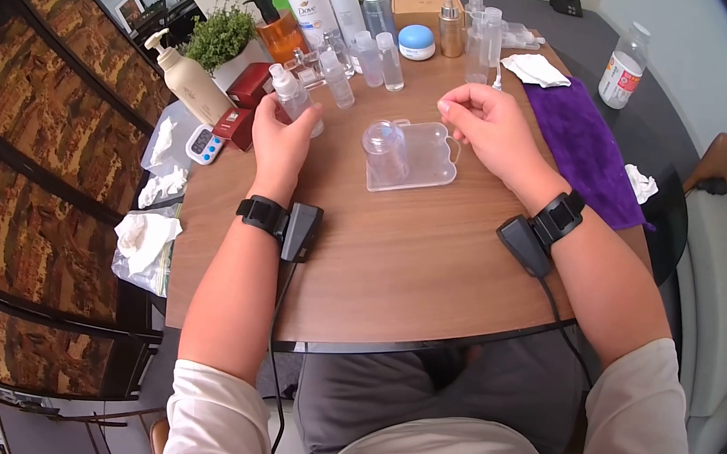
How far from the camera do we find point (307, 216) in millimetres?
318

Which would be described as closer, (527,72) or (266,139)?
(266,139)

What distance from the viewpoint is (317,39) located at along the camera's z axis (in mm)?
412

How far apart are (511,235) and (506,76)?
314 millimetres

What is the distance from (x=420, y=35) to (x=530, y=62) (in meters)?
0.200

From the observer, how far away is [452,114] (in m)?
0.273

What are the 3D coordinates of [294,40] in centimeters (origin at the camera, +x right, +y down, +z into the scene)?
(-12.0, -33.1, 40.7)

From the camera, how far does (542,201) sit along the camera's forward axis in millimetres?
240

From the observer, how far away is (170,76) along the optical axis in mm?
327

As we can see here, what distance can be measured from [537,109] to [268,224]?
1.362ft

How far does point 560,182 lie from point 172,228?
0.563 m

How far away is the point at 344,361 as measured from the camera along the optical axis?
43.6 centimetres

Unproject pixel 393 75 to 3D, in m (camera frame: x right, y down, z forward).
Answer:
(0.048, -0.241, 0.400)

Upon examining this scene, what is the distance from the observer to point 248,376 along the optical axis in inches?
10.71

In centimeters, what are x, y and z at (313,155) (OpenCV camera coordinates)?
(-7.4, -10.6, 40.6)

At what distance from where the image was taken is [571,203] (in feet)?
0.729

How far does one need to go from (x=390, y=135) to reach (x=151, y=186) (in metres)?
0.537

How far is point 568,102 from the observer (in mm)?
338

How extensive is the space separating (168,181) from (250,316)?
1.302 feet
